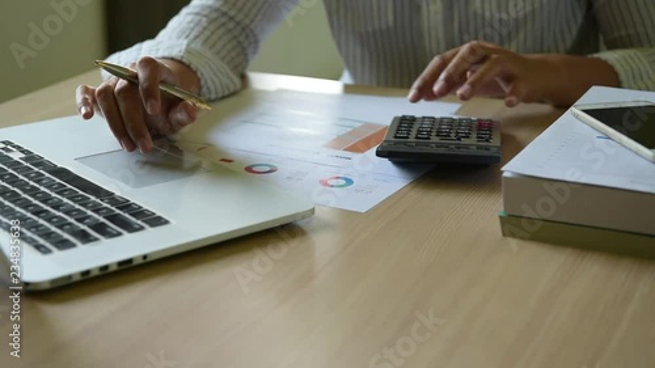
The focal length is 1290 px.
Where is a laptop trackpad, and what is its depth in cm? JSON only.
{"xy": [144, 165], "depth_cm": 123.5}
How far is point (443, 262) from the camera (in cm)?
107.9
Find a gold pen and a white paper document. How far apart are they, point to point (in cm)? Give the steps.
Gold pen: at (163, 85), depth ≈ 131.3 cm
White paper document: at (311, 143), depth ≈ 133.3 cm
Offset across the image ≈ 16.1 cm
Depth offset = 133.3 − 131.3 = 2.0 cm
Straight-line distance = √(offset across the image² + depth offset²) = √(16.1² + 2.0²) = 16.2 cm
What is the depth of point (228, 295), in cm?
103.3
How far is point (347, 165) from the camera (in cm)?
126.7
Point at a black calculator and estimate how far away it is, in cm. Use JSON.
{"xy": [442, 140], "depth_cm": 126.1}
